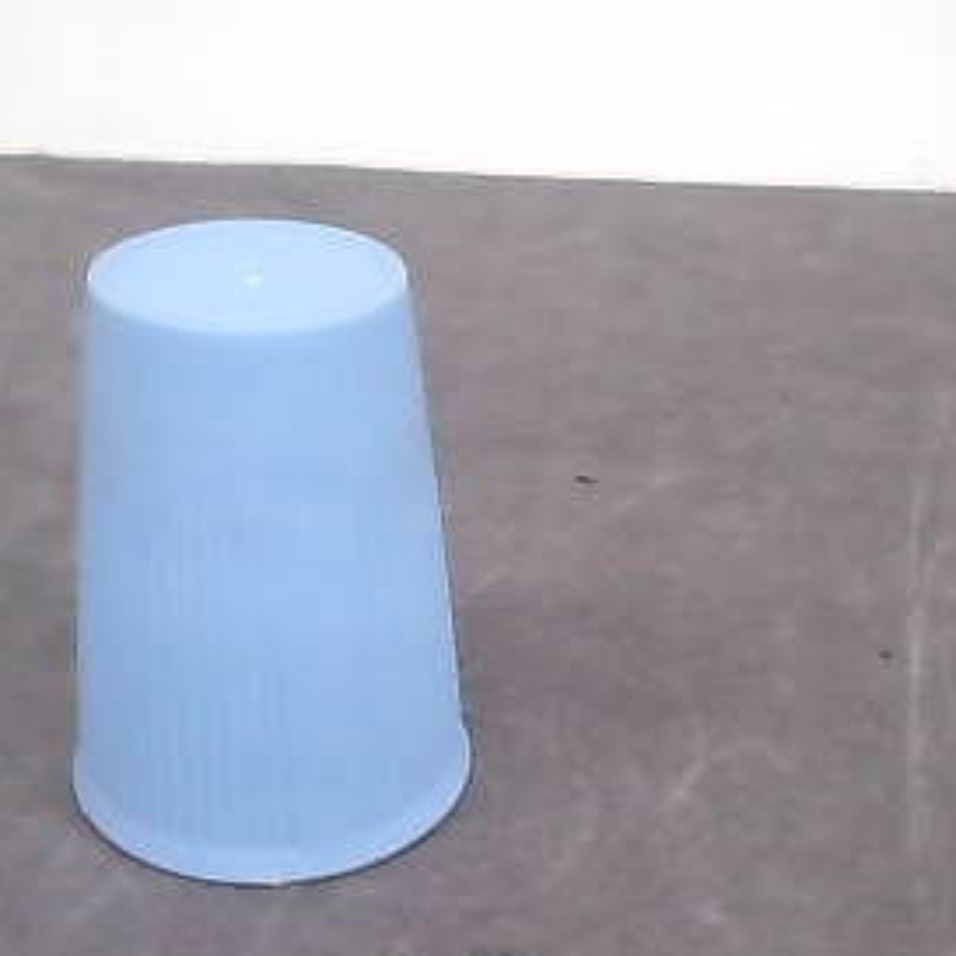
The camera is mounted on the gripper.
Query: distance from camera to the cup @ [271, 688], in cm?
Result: Close to 28.9 cm.
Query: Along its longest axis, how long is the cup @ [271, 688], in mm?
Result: About 125 mm, I think.
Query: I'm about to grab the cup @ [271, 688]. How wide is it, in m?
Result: Around 0.069 m, I'd say.
